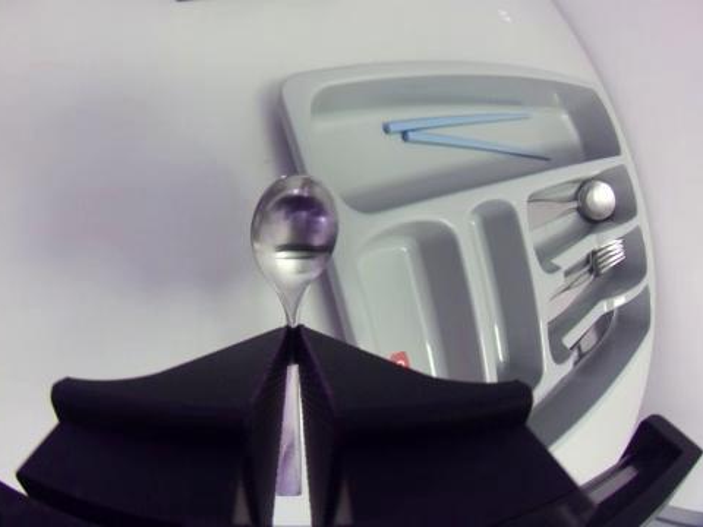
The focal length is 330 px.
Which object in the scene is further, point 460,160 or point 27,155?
point 460,160

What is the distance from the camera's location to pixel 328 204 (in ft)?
0.326

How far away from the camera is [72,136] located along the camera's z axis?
0.441 ft

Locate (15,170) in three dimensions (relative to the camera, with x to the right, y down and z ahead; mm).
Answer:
(-200, -55, 117)

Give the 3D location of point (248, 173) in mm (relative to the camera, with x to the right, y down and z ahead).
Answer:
(-57, -50, 174)

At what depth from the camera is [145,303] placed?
0.149 metres

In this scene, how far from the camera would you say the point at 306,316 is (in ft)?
0.592

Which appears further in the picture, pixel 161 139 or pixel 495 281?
pixel 495 281

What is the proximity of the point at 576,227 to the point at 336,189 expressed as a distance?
262 mm

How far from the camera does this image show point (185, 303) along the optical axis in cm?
15.7

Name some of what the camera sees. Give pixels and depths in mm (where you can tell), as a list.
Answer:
- fork (604,261)
- grey drawer organizer (346,311): 158 mm
- metal spoon (298,242): 97 mm

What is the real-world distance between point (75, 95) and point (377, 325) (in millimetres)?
239

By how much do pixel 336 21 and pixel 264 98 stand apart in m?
0.098

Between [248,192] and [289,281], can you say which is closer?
[289,281]

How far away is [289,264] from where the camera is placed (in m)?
0.100

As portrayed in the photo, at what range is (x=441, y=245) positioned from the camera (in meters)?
0.186

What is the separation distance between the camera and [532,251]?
0.190 m

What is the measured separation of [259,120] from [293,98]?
0.112 ft
